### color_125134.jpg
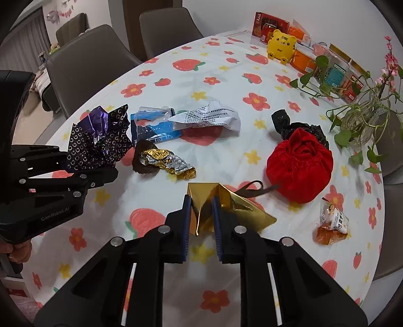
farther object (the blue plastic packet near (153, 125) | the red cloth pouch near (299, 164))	The blue plastic packet.
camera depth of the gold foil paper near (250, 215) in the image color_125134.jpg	133 mm.
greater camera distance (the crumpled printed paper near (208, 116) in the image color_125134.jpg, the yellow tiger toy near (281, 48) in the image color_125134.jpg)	The yellow tiger toy.
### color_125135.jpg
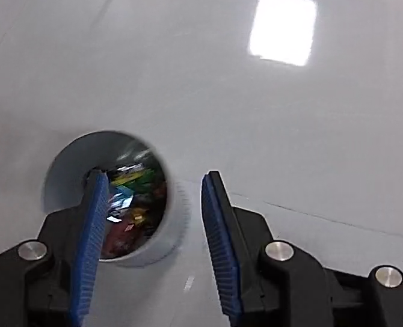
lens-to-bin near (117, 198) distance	745 mm.
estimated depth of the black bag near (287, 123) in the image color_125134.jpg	210 mm.
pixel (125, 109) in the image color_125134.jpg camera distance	145 mm.
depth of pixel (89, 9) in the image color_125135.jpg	966 mm.
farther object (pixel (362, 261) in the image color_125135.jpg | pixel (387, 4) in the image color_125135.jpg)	Pixel (387, 4) in the image color_125135.jpg.
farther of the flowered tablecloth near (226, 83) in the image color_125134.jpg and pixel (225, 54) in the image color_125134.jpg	Pixel (225, 54) in the image color_125134.jpg.
